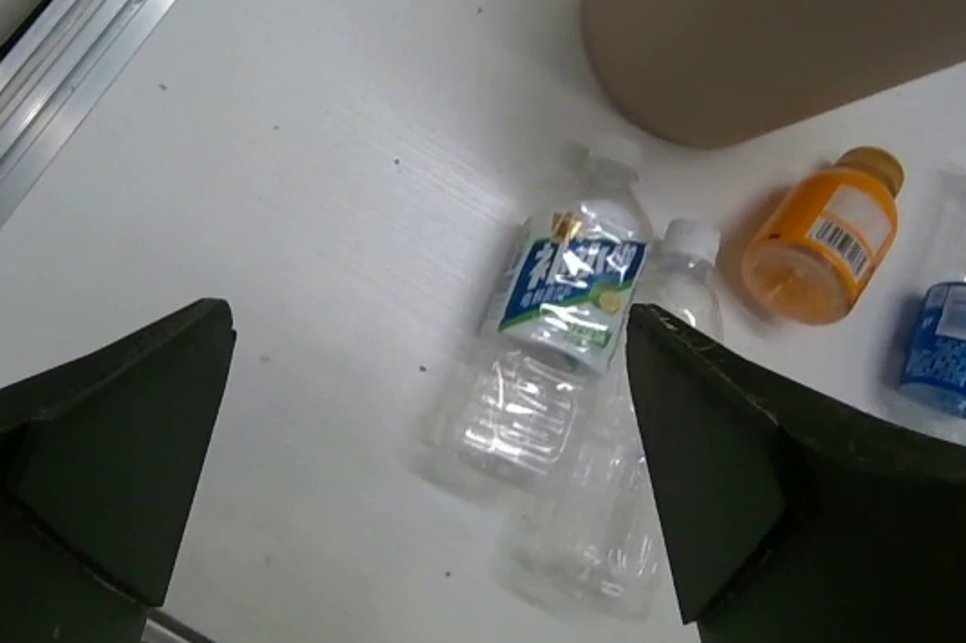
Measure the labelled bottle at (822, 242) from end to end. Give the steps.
Physical span: about 11.6 cm
Endpoints: (776, 312), (883, 151)
Span in pixels = sqrt((883 - 776)^2 + (312 - 151)^2) = 193 px
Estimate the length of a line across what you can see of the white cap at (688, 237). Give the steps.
Physical span: about 2.8 cm
Endpoints: (667, 232), (718, 245)
Span in pixels = sqrt((718 - 667)^2 + (245 - 232)^2) = 53 px
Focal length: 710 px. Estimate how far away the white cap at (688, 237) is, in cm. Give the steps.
Distance = focal length * physical span / span in pixels = 710 * 2.8 / 53 = 37.5 cm
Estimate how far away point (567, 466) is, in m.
0.405
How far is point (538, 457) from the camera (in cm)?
40.1
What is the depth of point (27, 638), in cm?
8.1
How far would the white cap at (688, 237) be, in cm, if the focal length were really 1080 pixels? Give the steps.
Distance = focal length * physical span / span in pixels = 1080 * 2.8 / 53 = 57.1 cm
